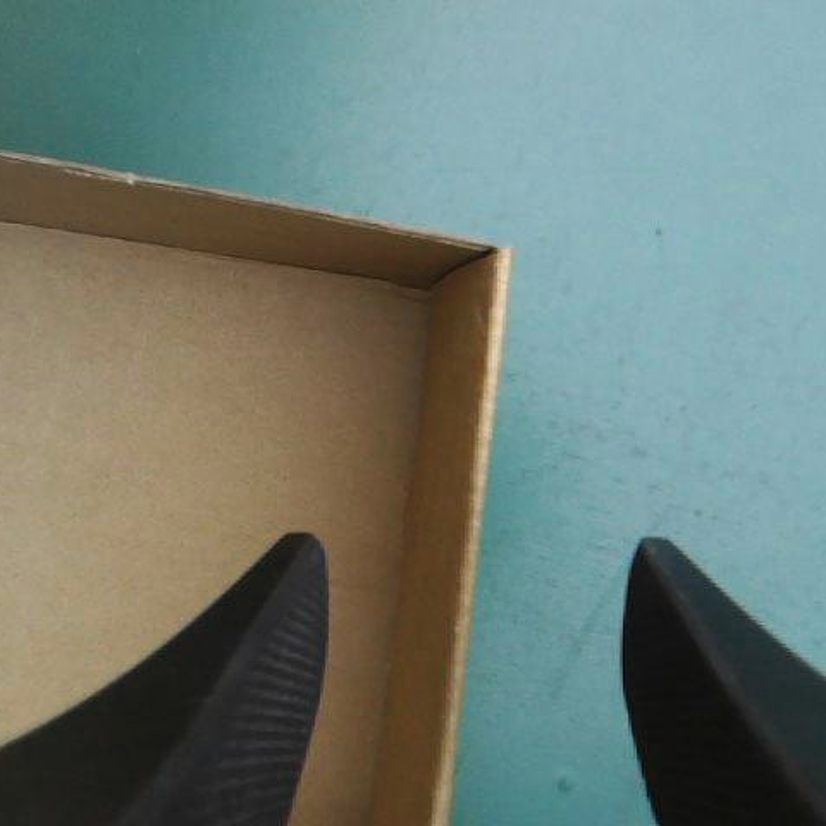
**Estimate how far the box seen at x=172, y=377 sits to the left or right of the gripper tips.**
9 cm to the left.

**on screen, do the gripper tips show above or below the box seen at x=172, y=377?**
The gripper tips appear below the box seen at x=172, y=377 in the shot.

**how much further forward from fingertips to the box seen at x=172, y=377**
The box seen at x=172, y=377 is 13 cm ahead.

